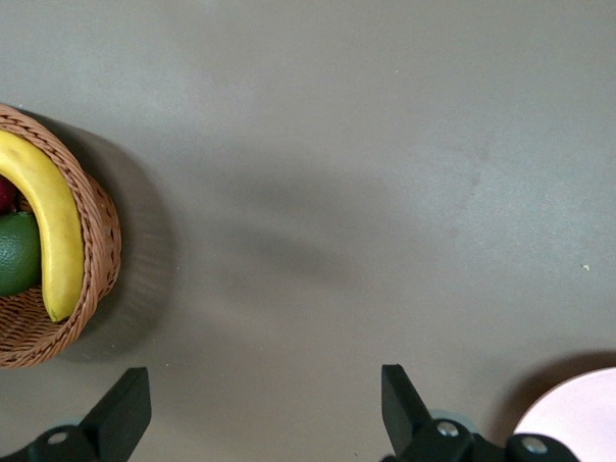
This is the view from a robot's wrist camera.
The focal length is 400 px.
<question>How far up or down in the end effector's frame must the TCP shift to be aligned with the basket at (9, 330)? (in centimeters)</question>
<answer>7.1 cm down</answer>
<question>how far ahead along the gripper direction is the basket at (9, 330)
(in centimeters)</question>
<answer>23.5 cm</answer>
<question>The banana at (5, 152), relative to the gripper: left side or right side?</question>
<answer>left</answer>
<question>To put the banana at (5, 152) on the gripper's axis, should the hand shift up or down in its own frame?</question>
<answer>up</answer>
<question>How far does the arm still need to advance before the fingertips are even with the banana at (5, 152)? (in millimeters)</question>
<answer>193 mm</answer>
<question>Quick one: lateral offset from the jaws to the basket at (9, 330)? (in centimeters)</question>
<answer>27.8 cm to the left</answer>
